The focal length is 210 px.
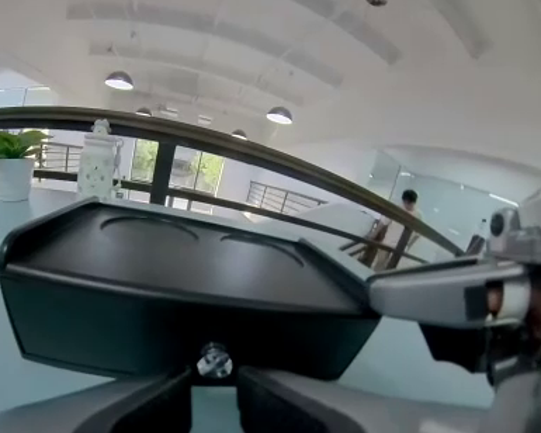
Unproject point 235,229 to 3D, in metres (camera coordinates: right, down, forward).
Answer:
(-0.038, 0.014, 0.232)

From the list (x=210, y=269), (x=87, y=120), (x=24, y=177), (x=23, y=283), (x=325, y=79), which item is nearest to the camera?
(x=23, y=283)

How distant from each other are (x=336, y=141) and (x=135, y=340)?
5.33 metres

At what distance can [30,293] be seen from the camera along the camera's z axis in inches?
2.10

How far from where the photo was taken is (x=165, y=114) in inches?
212.83

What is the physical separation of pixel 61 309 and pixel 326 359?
0.18m

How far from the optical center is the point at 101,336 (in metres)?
0.07

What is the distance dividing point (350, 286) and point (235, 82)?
5838 millimetres

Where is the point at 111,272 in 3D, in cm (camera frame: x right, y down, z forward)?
(-8.6, 2.8, 9.1)

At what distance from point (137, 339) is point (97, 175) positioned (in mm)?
414

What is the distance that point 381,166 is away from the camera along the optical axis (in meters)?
4.63

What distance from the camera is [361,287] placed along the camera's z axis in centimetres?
16.3

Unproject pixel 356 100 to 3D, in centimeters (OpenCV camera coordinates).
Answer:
(188.3, -247.2, 447.5)

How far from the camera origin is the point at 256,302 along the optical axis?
117 mm

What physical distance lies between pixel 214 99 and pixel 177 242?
642.2 cm

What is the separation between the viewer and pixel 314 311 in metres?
0.13

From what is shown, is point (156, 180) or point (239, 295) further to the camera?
point (156, 180)

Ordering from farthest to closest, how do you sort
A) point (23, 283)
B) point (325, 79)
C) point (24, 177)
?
point (325, 79)
point (24, 177)
point (23, 283)

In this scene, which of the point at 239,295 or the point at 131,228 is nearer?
the point at 239,295

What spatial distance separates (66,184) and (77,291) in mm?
775

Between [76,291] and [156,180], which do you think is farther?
[156,180]

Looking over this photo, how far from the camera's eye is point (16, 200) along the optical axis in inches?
10.40

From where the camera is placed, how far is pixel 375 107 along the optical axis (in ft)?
13.55
